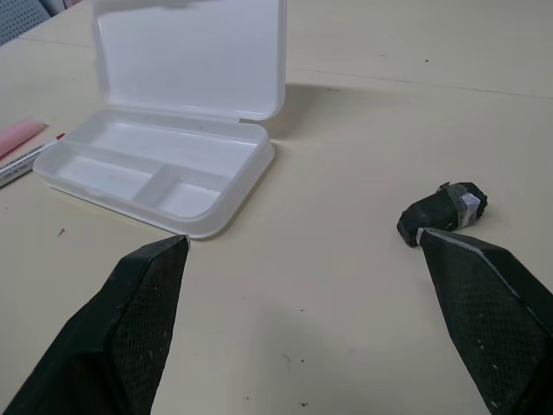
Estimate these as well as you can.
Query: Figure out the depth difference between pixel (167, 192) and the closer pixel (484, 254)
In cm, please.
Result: 14.7 cm
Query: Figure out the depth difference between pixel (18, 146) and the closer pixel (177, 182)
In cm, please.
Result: 12.1 cm
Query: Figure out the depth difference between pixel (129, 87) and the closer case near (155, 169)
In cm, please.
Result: 7.3 cm
